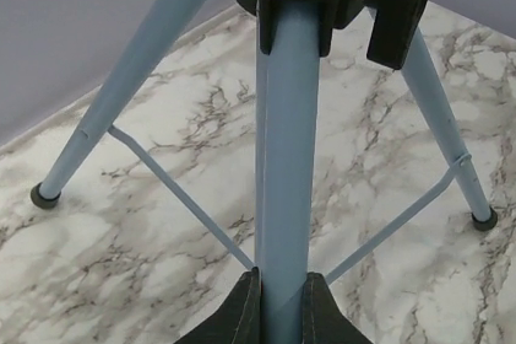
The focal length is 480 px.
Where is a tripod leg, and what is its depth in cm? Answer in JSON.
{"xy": [293, 60], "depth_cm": 11.6}
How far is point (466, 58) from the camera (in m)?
0.551
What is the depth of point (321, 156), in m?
0.437
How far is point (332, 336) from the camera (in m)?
0.094
